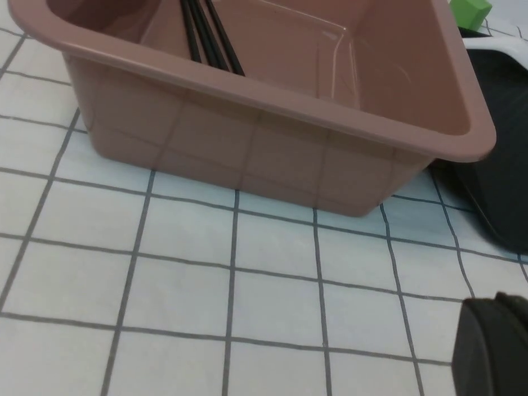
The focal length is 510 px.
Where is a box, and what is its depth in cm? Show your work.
Pixel: (271, 152)
Opposite edges: (79, 108), (487, 108)
Span in pixels = 487 - 79 = 408 px
Real span ≈ 20.6 cm
Depth = focal length × real span / span in pixels = 510 × 20.6 / 408 = 25.8 cm
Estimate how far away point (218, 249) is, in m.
0.262
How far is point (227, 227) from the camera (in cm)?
27.3
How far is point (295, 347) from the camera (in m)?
0.238
